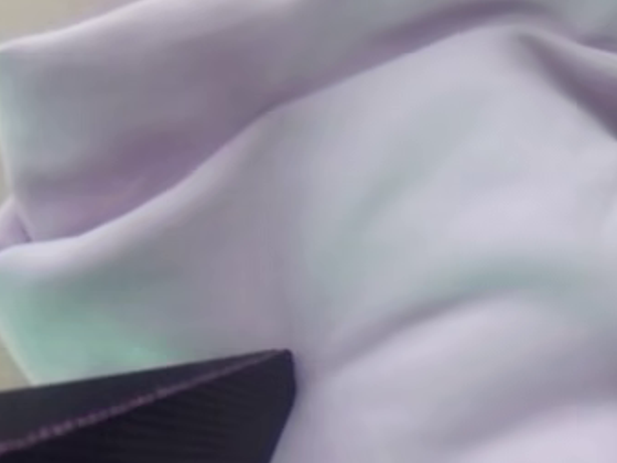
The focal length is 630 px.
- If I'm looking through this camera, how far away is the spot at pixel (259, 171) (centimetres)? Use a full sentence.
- Looking through the camera, the spot at pixel (259, 171) is about 11.7 cm away.
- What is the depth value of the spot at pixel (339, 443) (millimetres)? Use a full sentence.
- From the viewpoint of this photo, the spot at pixel (339, 443) is 113 mm away.
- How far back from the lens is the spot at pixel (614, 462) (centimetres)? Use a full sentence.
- Measured from the camera, the spot at pixel (614, 462) is 10.5 cm away.
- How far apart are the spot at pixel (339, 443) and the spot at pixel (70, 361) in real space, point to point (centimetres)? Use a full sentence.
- The direct distance between the spot at pixel (339, 443) and the spot at pixel (70, 361) works out to 5.4 cm.
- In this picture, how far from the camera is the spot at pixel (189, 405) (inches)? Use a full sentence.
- In this image, the depth of the spot at pixel (189, 405) is roughly 3.2 in.
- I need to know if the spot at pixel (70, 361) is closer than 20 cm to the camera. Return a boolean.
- True
